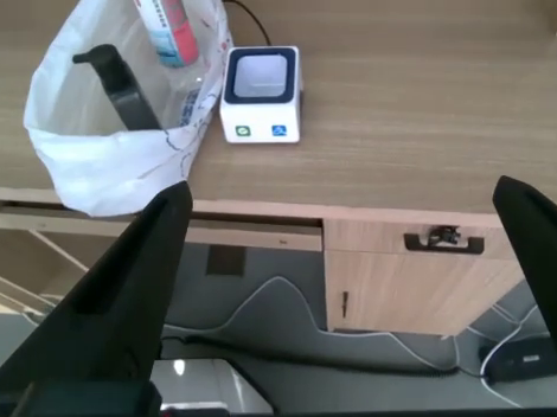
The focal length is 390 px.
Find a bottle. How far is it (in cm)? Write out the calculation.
Pixel: (123, 90)
Endpoints: (109, 98), (134, 78)
Size in pixels = sqrt((134 - 109)**2 + (98 - 78)**2) = 32 px
Actual size ~ 3.6 cm
Depth = focal length * actual size / size in pixels = 390 * 3.6 / 32 = 43.9 cm
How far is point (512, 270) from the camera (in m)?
0.581
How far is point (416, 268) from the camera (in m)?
0.604
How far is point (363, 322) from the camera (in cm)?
88.9
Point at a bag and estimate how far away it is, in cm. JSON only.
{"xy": [113, 165], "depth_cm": 40.4}
